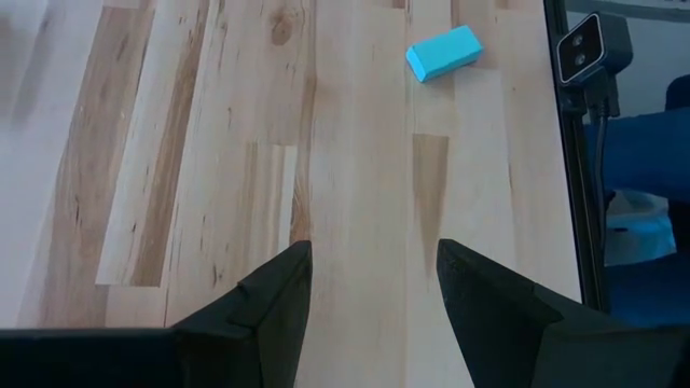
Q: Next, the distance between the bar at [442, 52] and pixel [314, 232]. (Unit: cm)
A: 18.9 cm.
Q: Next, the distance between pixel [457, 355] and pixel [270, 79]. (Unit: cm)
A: 26.4 cm.
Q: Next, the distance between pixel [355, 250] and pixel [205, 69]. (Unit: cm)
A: 19.6 cm.
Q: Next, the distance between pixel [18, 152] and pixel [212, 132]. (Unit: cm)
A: 14.3 cm.
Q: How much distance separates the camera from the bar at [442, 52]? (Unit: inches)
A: 11.8 in.
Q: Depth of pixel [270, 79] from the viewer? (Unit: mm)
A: 296 mm.
